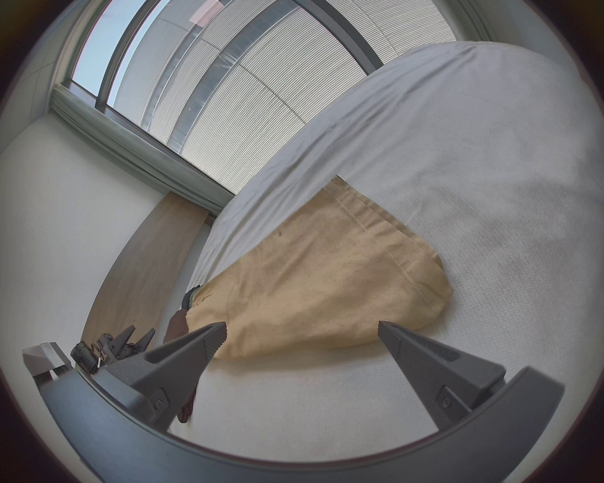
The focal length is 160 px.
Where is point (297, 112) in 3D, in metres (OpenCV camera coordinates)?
(-0.031, -0.887, 0.938)

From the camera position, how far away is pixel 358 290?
0.132 m

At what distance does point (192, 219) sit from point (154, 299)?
0.667m

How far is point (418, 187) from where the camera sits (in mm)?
151

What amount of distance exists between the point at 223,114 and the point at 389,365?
141.8cm

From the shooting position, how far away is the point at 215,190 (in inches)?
46.03

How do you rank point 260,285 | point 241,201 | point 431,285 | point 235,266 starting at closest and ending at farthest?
point 431,285 → point 260,285 → point 235,266 → point 241,201

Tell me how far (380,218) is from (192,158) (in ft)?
4.894

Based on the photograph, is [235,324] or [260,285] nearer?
[235,324]

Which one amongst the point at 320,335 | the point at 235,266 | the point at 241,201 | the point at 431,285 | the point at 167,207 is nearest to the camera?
the point at 431,285

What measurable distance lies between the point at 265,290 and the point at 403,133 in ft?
1.104

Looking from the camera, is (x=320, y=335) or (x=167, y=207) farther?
(x=167, y=207)

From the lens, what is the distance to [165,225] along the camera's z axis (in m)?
0.959

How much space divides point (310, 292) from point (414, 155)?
8.64 inches

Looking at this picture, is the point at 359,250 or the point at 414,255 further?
the point at 359,250

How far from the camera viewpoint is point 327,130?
0.478 metres

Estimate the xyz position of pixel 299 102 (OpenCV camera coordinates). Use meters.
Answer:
(-0.016, -0.935, 0.891)

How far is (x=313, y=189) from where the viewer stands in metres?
0.322

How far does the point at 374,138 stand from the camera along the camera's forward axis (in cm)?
26.0

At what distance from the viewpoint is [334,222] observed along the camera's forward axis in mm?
222

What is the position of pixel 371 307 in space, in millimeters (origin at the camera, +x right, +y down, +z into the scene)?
(55, 51, 116)

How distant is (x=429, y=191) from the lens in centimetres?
13.9

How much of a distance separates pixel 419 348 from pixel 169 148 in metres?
1.662
